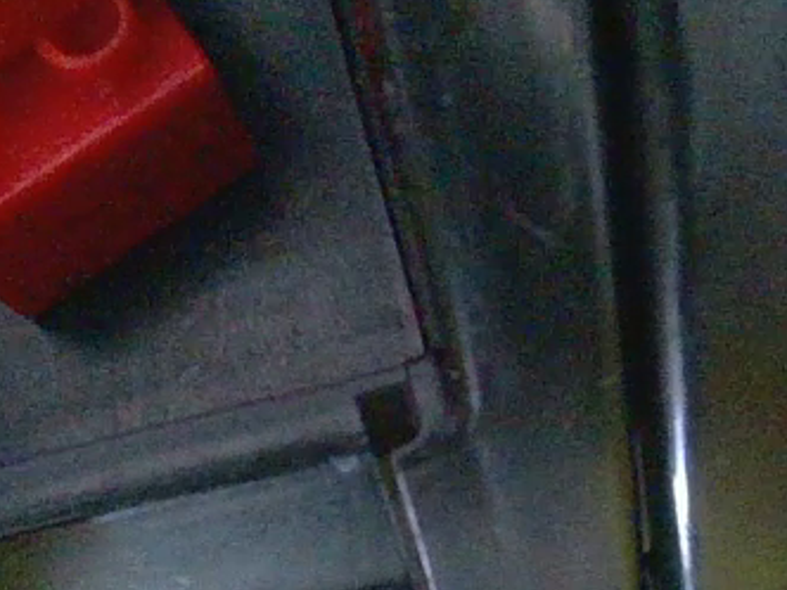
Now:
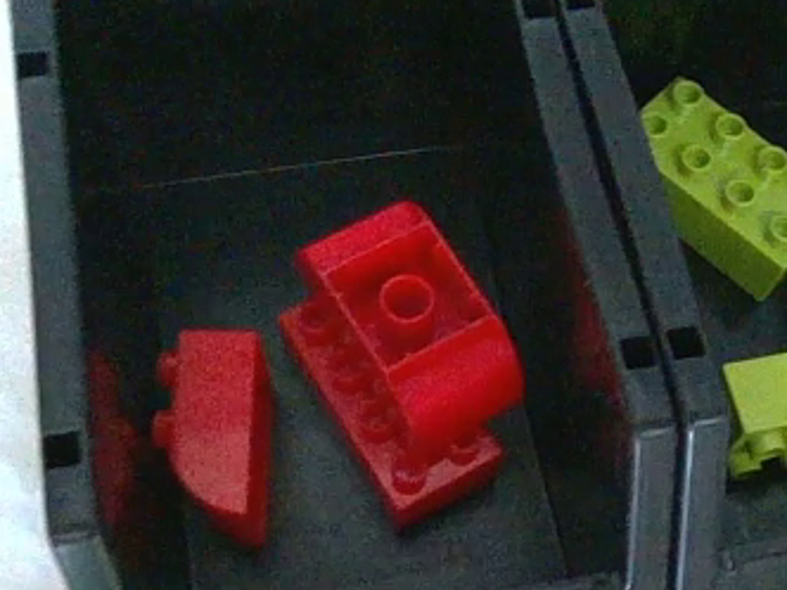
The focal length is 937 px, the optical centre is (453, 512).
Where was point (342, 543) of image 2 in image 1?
out of view
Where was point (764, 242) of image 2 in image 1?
out of view
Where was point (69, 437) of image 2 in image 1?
out of view
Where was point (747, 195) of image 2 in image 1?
out of view
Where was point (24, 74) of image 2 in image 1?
out of view
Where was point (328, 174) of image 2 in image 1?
out of view
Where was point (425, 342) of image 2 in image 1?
out of view
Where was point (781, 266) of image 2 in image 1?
out of view
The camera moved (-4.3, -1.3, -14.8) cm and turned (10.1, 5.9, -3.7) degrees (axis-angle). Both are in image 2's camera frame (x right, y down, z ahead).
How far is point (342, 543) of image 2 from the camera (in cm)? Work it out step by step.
Match in image 1: out of view, so can't triangulate
Depth ≈ 24.9 cm
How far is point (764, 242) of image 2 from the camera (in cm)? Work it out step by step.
Match in image 1: out of view, so can't triangulate
Depth ≈ 26.2 cm
